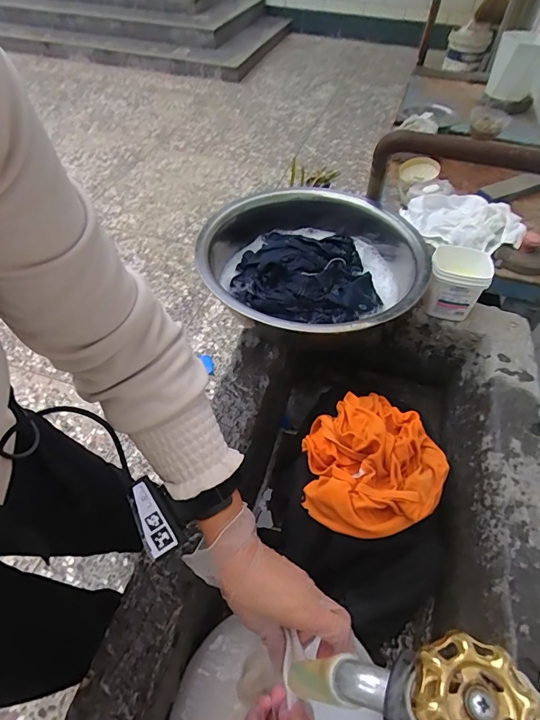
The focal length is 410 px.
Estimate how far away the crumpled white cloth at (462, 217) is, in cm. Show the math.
Edges: (407, 203), (519, 245)
True size ≈ 27.8 cm
Apparent size = √((519 - 407)² + (245 - 203)²) = 120 px
Distance from the camera = focal length · true size / apparent size = 410 · 27.8 / 120 = 95.0 cm
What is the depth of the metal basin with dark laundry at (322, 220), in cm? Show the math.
Edges: (194, 252), (430, 270)
True size ≈ 40.3 cm
Apparent size = √((430 - 194)² + (270 - 252)²) = 237 px
Distance from the camera = focal length · true size / apparent size = 410 · 40.3 / 237 = 69.7 cm
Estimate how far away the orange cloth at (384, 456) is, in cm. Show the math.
Edges: (308, 465), (449, 466)
True size ≈ 18.7 cm
Apparent size = √((449 - 308)² + (466 - 465)²) = 141 px
Distance from the camera = focal length · true size / apparent size = 410 · 18.7 / 141 = 54.4 cm
